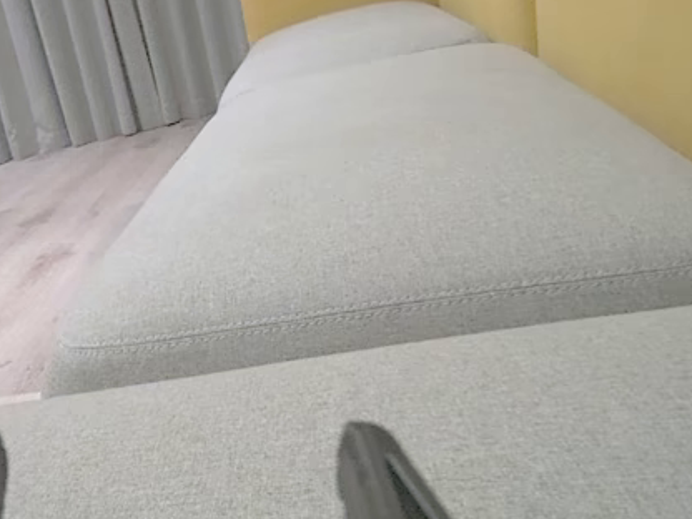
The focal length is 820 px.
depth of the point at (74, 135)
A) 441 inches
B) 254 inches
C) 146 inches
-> C
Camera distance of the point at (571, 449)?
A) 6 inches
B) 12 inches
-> B
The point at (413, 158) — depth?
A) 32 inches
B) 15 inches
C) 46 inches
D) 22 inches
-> A
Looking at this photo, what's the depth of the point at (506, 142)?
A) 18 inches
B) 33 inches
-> B
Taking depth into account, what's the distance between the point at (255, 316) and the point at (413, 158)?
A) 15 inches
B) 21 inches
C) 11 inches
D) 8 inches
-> C
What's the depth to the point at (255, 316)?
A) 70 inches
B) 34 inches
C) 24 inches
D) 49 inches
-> C
